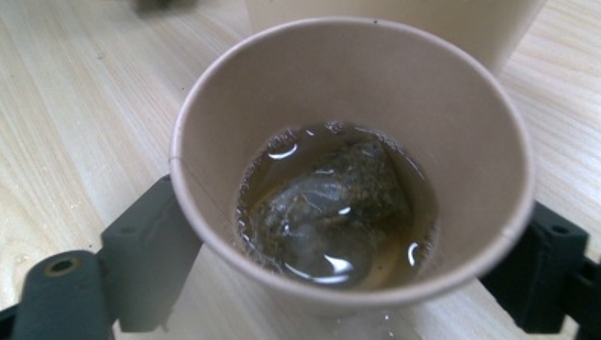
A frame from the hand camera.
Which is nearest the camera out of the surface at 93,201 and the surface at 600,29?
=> the surface at 93,201
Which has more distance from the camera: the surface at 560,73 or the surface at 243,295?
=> the surface at 560,73
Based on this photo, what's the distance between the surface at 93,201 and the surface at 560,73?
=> 10.2 inches
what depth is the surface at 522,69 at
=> 7.6 inches
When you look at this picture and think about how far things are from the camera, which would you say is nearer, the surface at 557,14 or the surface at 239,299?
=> the surface at 239,299
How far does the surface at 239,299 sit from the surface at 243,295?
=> 0.1 inches
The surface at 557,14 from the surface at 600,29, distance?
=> 1.0 inches
